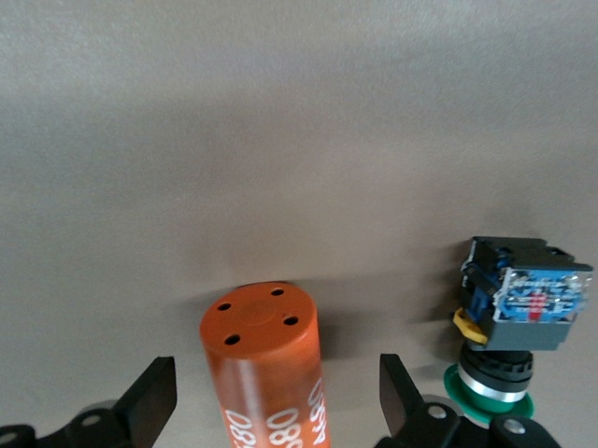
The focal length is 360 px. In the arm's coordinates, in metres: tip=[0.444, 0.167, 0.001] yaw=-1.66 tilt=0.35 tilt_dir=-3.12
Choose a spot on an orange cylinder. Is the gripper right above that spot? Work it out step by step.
Orange cylinder: pixel (271, 364)
Going straight down, the gripper lands at: (279, 364)
Offset right in the picture ≈ -0.002 m
Offset up in the picture ≈ 0.029 m
Picture right, in the arm's axes = (cos(yaw), sin(yaw)) = (cos(-1.66), sin(-1.66)) = (-0.089, -0.996)
Picture up, in the arm's axes = (-sin(yaw), cos(yaw)) = (0.996, -0.089)
Move = offset right · picture right + offset up · picture up = -0.002 · (-0.089, -0.996) + 0.029 · (0.996, -0.089) = (0.029, -0.001) m
Goal = tip + move = (0.444, 0.167) + (0.029, -0.001) = (0.473, 0.166) m
Length of the move = √(0.029² + (-0.001)²) = 0.029 m
Lined up (within 0.02 m)? 0.029 ≥ 0.02, so no
